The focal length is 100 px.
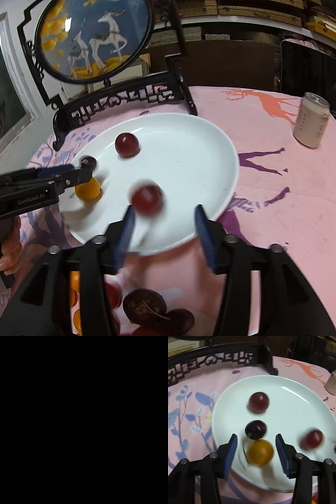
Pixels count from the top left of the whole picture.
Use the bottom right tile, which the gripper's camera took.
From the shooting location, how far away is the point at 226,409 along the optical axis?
0.181 meters

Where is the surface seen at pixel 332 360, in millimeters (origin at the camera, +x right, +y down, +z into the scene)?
(1389, -980, 1123)

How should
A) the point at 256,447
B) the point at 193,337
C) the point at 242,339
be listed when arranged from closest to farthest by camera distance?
1. the point at 256,447
2. the point at 193,337
3. the point at 242,339

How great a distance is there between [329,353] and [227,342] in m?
1.750

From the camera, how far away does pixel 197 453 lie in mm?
146

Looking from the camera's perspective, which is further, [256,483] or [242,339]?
[242,339]

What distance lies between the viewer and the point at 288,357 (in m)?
0.877

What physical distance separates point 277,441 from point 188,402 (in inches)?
8.07

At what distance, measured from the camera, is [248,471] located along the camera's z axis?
0.398ft

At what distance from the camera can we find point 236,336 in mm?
713

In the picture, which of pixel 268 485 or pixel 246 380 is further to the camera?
pixel 246 380

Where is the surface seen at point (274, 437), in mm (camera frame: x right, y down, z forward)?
(39, 31, 177)

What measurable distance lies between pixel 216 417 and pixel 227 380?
0.496 feet

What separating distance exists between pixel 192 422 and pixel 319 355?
127.2 centimetres

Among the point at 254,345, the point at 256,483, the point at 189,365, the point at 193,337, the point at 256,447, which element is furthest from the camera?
the point at 254,345

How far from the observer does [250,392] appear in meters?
0.225

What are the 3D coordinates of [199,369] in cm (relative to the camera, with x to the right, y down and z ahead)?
(-17.6, -16.1, 27.6)

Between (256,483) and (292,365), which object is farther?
(292,365)

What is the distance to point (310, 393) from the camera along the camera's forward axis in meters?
0.230

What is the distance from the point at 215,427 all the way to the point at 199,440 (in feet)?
0.156

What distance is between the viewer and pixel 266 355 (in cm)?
28.1

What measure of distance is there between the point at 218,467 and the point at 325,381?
50.6 centimetres

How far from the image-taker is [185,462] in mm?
67
